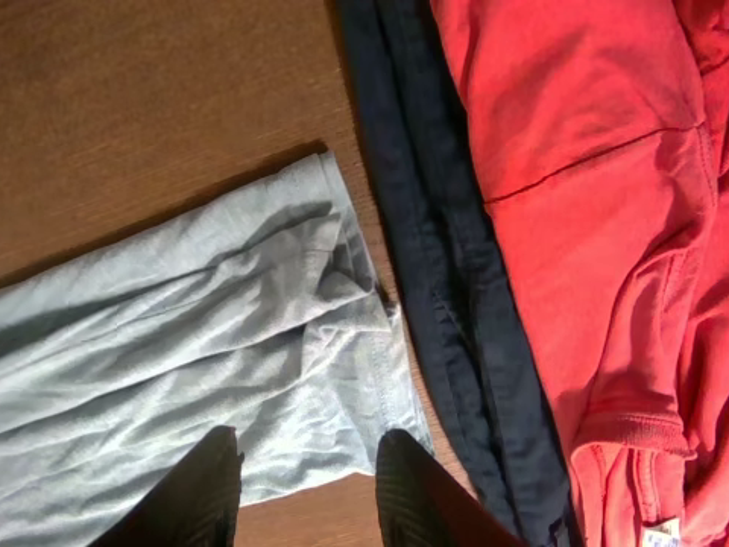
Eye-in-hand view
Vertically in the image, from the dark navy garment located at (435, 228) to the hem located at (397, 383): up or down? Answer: down
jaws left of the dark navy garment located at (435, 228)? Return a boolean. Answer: True
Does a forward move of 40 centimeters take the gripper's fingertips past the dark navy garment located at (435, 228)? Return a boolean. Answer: True
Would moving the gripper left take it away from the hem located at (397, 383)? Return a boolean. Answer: True
